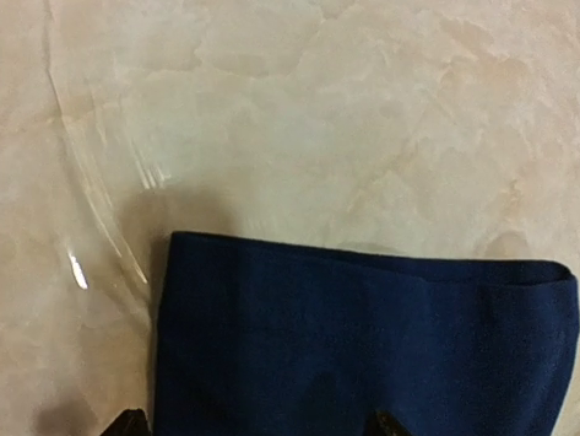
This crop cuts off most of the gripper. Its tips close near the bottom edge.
Which side of the fingers is the navy cloth near [286, 340] on, and how far over in metres?
Roughly 0.010 meters right.
Depth estimate for the navy cloth near [286, 340], please. Use metres.
Maybe 0.127 meters.
